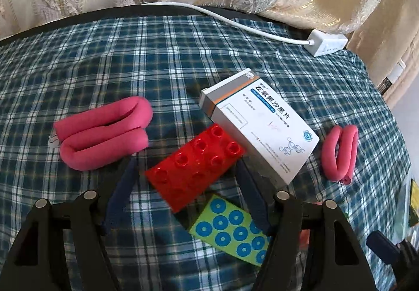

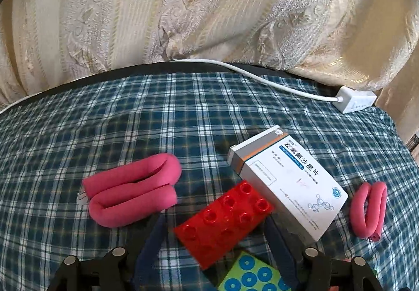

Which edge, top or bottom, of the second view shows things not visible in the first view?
top
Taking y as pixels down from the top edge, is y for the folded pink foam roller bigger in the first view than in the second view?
no
